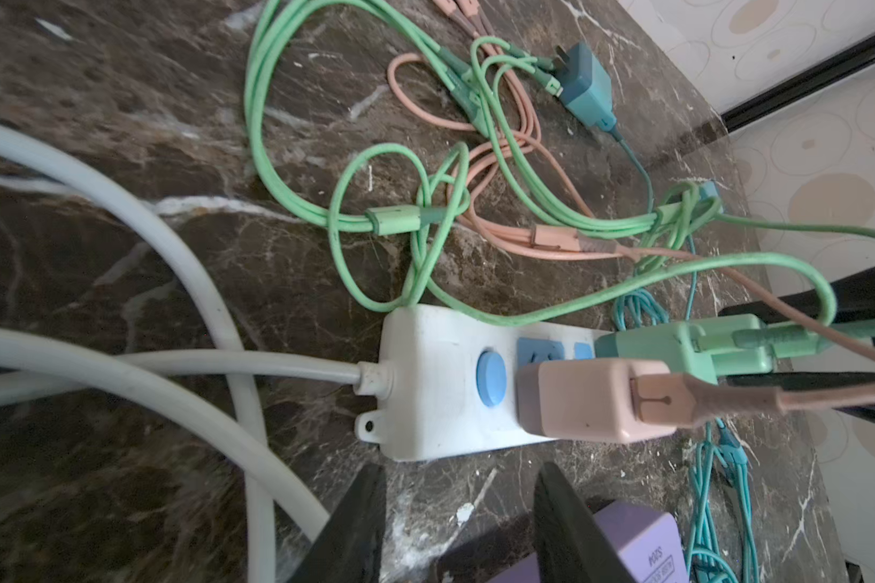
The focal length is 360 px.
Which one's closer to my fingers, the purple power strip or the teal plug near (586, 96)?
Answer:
Pretty sure it's the purple power strip.
